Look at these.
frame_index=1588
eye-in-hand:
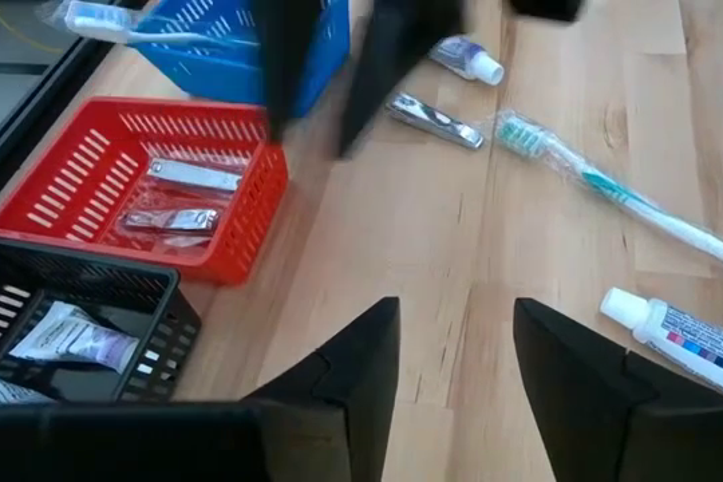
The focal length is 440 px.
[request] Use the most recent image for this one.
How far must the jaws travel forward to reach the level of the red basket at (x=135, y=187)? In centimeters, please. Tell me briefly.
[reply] 22.1 cm along the approach axis.
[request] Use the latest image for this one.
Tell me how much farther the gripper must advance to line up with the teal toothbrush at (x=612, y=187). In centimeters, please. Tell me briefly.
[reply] About 16.9 cm.
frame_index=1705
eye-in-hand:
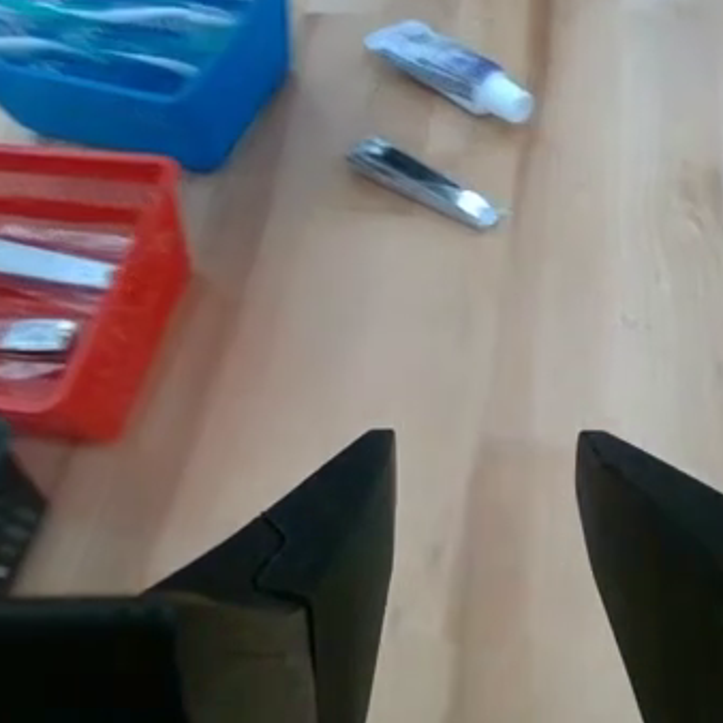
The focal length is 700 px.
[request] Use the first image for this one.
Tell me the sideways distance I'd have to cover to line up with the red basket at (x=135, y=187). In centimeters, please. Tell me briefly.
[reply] About 22.4 cm left.
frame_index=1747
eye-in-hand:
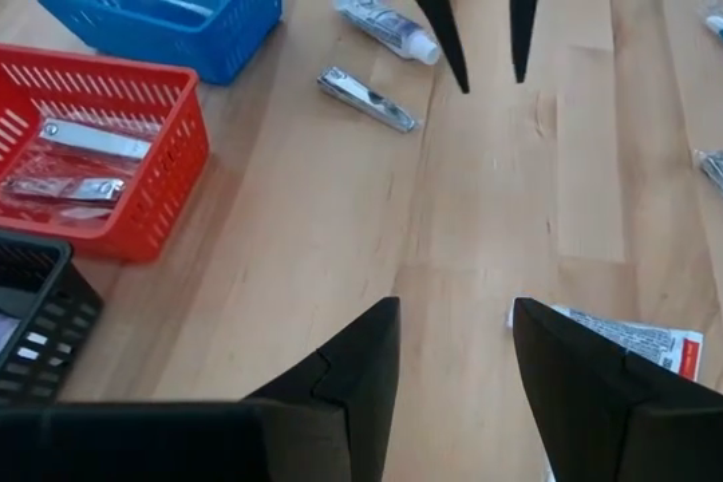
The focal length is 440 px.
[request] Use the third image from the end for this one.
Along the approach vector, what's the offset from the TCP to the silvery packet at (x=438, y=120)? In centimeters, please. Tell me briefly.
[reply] Approx. 22.6 cm.
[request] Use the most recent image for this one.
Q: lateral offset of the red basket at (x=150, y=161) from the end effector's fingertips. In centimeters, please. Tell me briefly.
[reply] About 14.9 cm left, I think.
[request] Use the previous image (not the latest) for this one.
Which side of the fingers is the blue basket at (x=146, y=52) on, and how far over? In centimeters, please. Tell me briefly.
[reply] It's 16.1 cm left.
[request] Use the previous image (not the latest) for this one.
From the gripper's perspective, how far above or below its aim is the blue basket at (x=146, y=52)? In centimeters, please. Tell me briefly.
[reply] That's 7.8 cm up, gripper frame.
